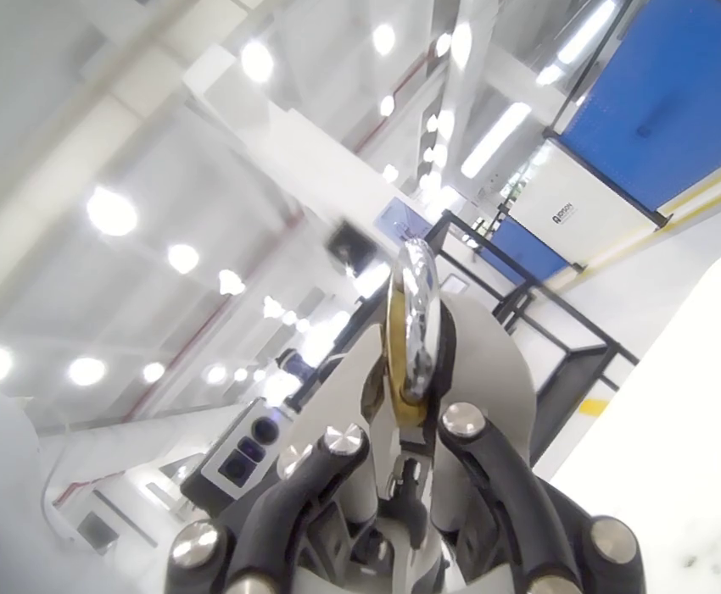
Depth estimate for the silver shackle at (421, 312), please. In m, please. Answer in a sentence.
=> The distance from the camera to the silver shackle at (421, 312) is 0.13 m.
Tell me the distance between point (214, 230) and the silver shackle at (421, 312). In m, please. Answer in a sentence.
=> In the real scene, point (214, 230) and the silver shackle at (421, 312) are separated by 4.85 m, point to point.
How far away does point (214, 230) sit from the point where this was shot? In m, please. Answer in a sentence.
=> Along the camera's viewing axis, point (214, 230) is 4.67 m out.
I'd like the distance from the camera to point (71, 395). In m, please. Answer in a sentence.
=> Point (71, 395) sits 4.42 m from the camera.
